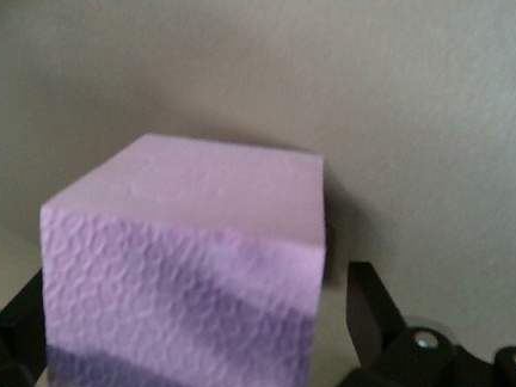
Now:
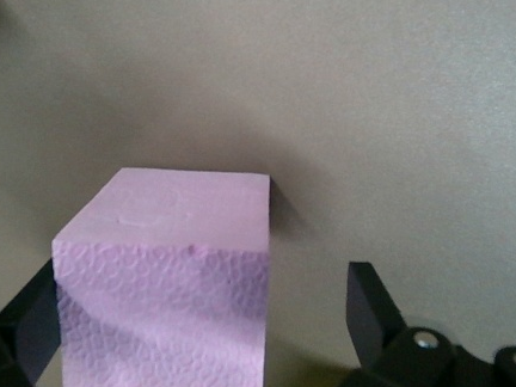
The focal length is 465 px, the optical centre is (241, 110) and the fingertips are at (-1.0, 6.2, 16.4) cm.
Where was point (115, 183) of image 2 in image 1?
[133, 150]
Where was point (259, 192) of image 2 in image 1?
[311, 173]
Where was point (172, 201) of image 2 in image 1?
[201, 174]
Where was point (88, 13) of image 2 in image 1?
out of view
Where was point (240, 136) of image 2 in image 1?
[287, 109]
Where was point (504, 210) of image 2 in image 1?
out of view
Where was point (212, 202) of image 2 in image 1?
[250, 179]
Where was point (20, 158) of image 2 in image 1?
[28, 143]
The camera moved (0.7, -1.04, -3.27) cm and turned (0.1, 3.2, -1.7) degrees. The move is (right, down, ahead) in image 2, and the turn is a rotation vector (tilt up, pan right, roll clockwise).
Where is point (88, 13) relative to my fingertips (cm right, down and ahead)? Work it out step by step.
Same point in image 1: out of view, so can't triangulate
Estimated depth ≈ 17.7 cm
Right of the camera = (x − centre x) × depth / focal length = (88 − 241) × 17.7 / 465 = -5.8 cm
Down from the camera = (y − centre y) × depth / focal length = (13 − 110) × 17.7 / 465 = -3.7 cm
Offset = (right, down, depth) − fingertips = (-5.8, -3.7, 17.7) − (-1.0, 6.2, 16.4) = (-4.8, -9.9, 1.3) cm
Would the fingertips close on that exact spot? no
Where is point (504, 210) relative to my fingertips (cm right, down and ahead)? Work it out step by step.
Same point in image 1: out of view, so can't triangulate
Estimated depth ≈ 17.6 cm
Right of the camera ≈ 10.1 cm
Down from the camera ≈ 3.9 cm
Offset = (right, down, depth) − fingertips = (10.1, 3.9, 17.6) − (-1.0, 6.2, 16.4) = (11.1, -2.3, 1.2) cm
Would the fingertips close on that exact spot? no
